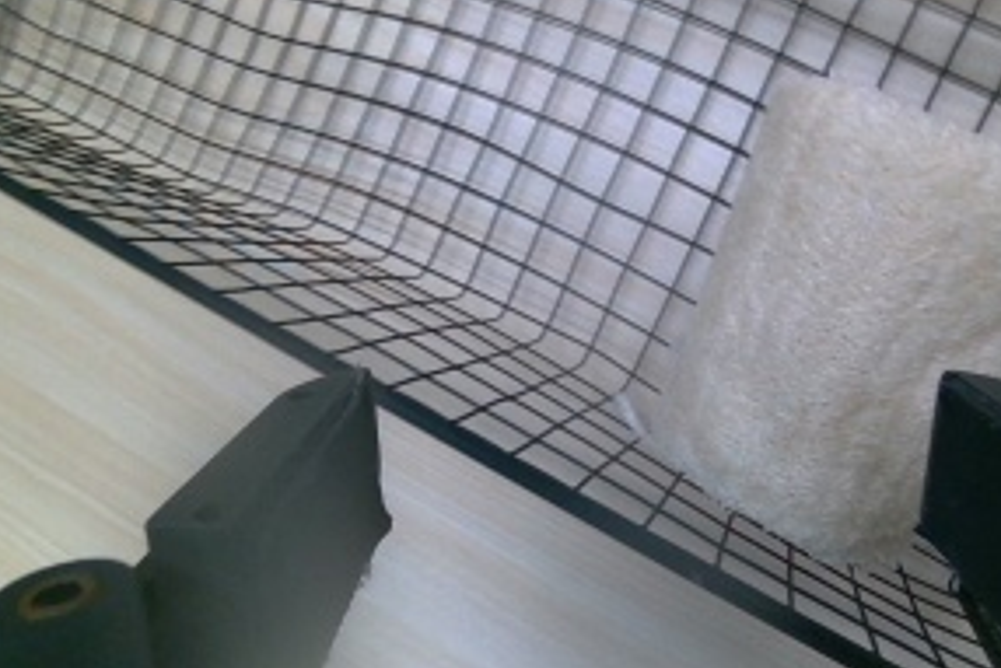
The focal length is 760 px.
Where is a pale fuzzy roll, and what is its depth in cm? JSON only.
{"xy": [915, 253], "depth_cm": 12.0}
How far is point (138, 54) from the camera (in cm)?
25.1
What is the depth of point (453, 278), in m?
0.22
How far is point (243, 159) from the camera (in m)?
0.24
